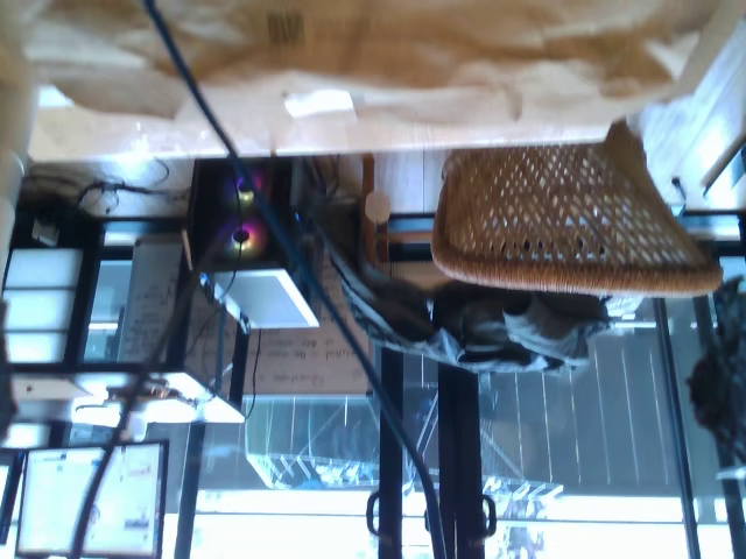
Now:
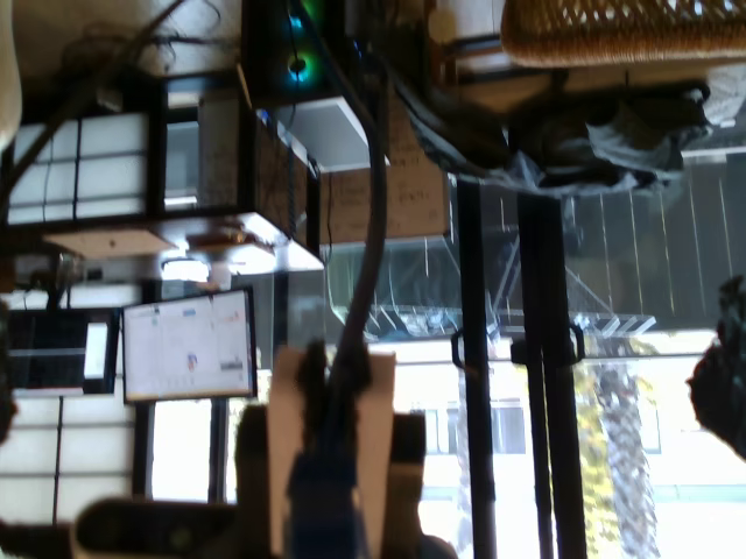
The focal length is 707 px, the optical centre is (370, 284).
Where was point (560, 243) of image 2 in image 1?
[476, 407]
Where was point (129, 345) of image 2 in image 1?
[29, 491]
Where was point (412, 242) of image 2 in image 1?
[334, 398]
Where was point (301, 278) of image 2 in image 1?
[218, 426]
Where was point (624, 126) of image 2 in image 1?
[536, 318]
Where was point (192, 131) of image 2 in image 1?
[125, 268]
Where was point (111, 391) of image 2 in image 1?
[3, 540]
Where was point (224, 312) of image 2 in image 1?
[135, 465]
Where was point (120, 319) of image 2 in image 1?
[23, 462]
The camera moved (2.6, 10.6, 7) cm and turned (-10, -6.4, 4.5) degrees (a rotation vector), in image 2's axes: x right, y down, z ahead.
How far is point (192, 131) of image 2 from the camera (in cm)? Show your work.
Same point in image 1: (125, 268)
Lens distortion: small
Without the rotation = (125, 268) rotated by (10, 6.4, -4.5) degrees = (202, 161)
Disparity in y = 161 - 131 = 30 px
Pixels from centre = 161 - 284 = -123 px
Depth = (focal length · move down - pixels from centre · move ahead) / disparity = (707 · 10.6 - (-123) · 7) / 30 = (7494.2 - (-861)) / 30 = 8355.2 / 30 = 278.5 cm
